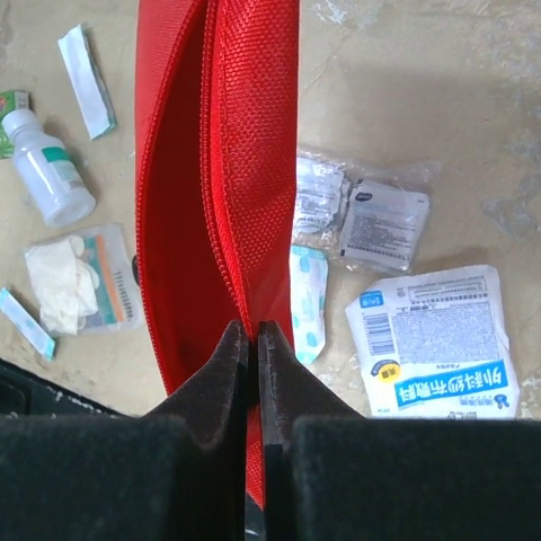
Distance from camera: which is greater, the red pouch or the white bottle at x=62, y=197?
The white bottle.
Compute the norm of the vector from the red pouch at x=215, y=92 to the white bottle at x=62, y=197.
321 millimeters.
Teleop here, how wide is the white bottle at x=62, y=197 so I can set the jaws?
41 millimeters.
Okay, and how long is the white bottle at x=62, y=197?
105 millimeters.
